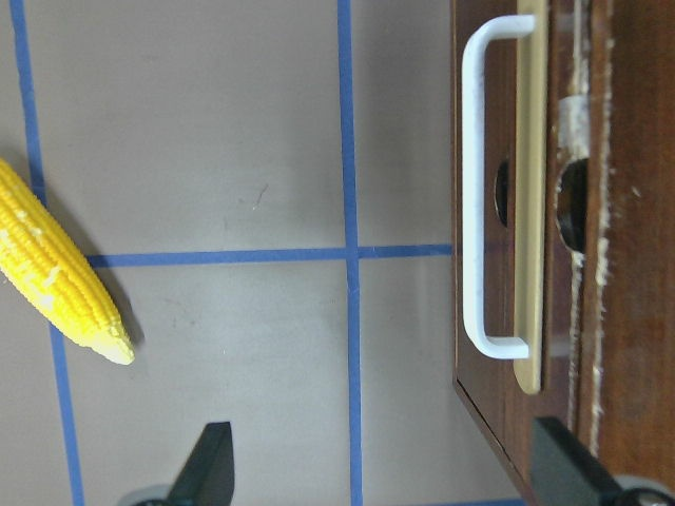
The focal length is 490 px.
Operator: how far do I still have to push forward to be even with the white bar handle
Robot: Approx. 8.4 cm.
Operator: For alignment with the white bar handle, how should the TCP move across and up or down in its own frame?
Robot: It needs 6.4 cm to the right and 15.4 cm up.
